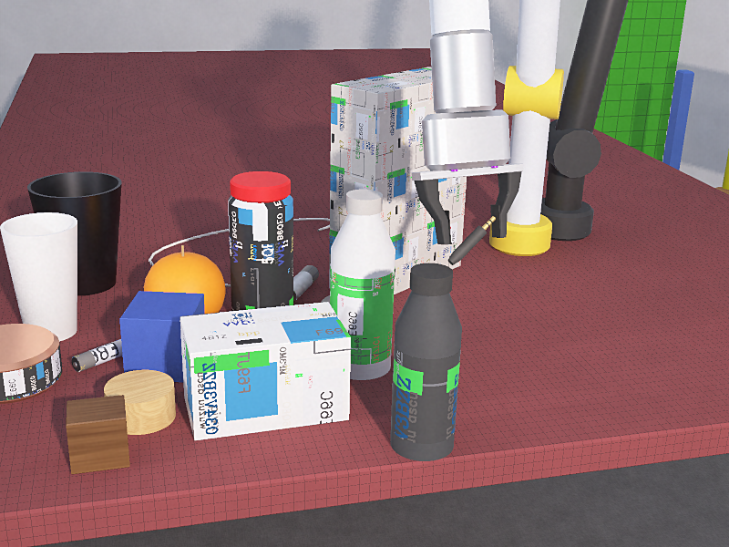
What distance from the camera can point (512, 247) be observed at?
107.4cm

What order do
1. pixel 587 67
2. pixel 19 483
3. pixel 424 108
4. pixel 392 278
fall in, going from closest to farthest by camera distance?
1. pixel 19 483
2. pixel 392 278
3. pixel 424 108
4. pixel 587 67

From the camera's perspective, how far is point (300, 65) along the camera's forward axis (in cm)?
225.3

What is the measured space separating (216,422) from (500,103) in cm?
133.5

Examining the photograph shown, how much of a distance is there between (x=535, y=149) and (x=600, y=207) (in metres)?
0.257

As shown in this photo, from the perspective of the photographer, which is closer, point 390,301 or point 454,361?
point 454,361

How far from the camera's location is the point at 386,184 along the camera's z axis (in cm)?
90.5

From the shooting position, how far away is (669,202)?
1.287 metres

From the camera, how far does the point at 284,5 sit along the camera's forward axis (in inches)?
122.64

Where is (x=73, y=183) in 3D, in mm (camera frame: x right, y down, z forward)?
(-306, -94, 970)

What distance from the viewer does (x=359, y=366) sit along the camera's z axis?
78.8 cm

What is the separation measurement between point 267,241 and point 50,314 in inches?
8.07

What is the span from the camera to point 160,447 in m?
0.690

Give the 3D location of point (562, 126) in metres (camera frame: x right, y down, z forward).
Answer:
(0.236, -0.175, 1.099)

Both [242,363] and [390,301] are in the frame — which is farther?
[390,301]

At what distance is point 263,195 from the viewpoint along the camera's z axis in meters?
0.830

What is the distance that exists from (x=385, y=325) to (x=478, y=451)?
0.144 meters
